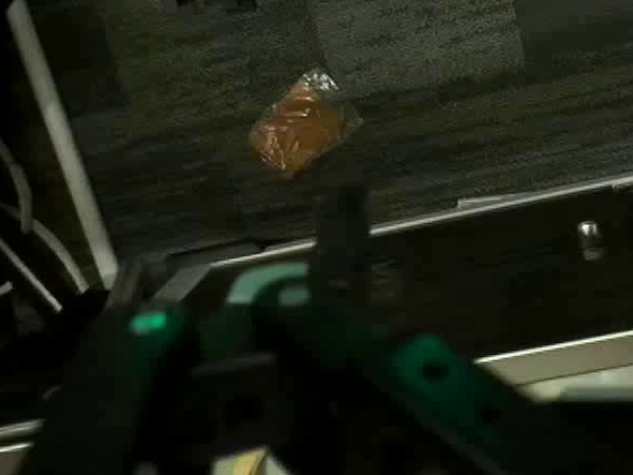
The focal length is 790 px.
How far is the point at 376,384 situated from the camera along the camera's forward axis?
0.090 metres

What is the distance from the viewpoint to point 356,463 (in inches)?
3.98

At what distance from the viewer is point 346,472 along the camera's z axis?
0.104 m

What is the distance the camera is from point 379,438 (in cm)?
9.6

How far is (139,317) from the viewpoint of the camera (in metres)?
0.112

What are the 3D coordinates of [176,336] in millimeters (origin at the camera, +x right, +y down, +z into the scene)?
(-18, 13, 109)

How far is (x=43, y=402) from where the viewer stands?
1.686 feet

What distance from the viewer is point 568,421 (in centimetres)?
8.0

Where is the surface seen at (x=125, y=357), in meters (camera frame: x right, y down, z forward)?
(-0.023, 0.015, 0.105)

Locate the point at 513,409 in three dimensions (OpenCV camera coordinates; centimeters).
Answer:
(2.1, 1.9, 8.4)

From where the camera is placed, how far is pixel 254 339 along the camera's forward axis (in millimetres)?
117

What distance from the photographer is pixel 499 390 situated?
0.088m
